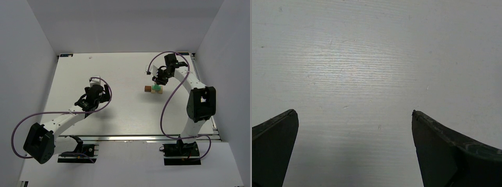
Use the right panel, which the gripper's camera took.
The scene depth at the table at [365, 42] is 26.5 centimeters.
The scene depth at the surface at [296, 58] is 24.4 centimeters.
The scene depth at the surface at [355, 58] is 26.1 centimeters.
The scene depth at the surface at [468, 10] is 30.1 centimeters.
The scene depth at the surface at [375, 161] is 25.7 centimeters.
The scene depth at the surface at [257, 143] is 8.9 centimeters.
